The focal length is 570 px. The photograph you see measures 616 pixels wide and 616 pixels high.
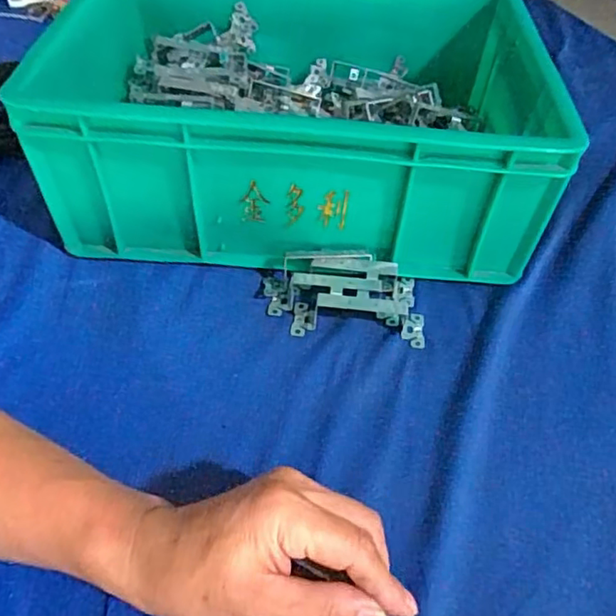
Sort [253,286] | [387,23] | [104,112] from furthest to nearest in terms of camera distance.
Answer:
[387,23]
[253,286]
[104,112]

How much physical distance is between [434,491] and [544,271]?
244mm

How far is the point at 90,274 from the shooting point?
18.90 inches

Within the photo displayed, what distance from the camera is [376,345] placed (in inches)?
17.48

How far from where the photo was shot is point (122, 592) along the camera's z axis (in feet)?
0.932

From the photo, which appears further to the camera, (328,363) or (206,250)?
(206,250)

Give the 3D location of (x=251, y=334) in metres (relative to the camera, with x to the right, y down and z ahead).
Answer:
(-0.044, 0.021, 0.450)

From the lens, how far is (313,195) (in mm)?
431

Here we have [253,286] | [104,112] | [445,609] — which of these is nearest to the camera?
[445,609]

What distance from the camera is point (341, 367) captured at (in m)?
0.430

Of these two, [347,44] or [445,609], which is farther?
[347,44]

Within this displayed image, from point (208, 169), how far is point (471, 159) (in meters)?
0.190

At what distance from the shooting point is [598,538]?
35.2cm

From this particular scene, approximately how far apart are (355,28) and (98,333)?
421 millimetres

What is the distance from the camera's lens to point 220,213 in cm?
45.5

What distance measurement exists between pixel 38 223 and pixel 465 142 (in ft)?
1.186

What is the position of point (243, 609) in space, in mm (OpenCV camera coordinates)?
(-29, 136, 261)

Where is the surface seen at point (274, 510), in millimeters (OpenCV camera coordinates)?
(-15, 96, 271)

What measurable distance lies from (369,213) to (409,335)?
10.3 cm

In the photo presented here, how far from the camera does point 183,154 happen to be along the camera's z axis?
1.336 feet

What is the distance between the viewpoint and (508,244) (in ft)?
1.515

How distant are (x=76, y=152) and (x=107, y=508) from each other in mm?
248

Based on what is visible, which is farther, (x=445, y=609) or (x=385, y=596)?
(x=445, y=609)
